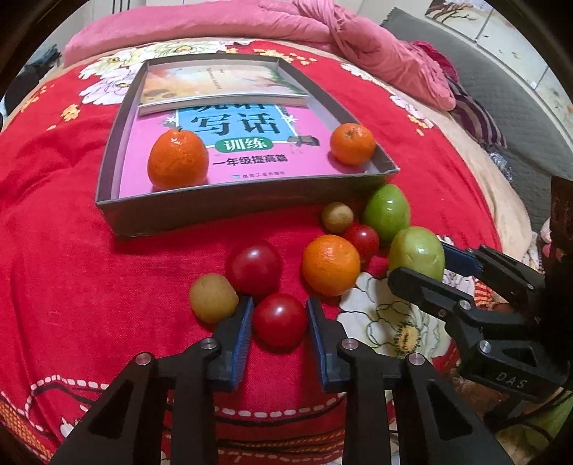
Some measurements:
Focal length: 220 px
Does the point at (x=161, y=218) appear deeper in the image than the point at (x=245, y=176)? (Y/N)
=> N.
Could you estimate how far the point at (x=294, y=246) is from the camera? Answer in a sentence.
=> The scene depth at the point at (x=294, y=246) is 14.6 cm.
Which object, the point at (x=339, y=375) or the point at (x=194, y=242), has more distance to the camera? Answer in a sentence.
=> For the point at (x=339, y=375) versus the point at (x=194, y=242), the deeper object is the point at (x=194, y=242).
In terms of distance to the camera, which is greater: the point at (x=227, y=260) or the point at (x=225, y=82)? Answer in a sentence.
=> Given the point at (x=227, y=260) and the point at (x=225, y=82), the farther one from the lens is the point at (x=225, y=82).
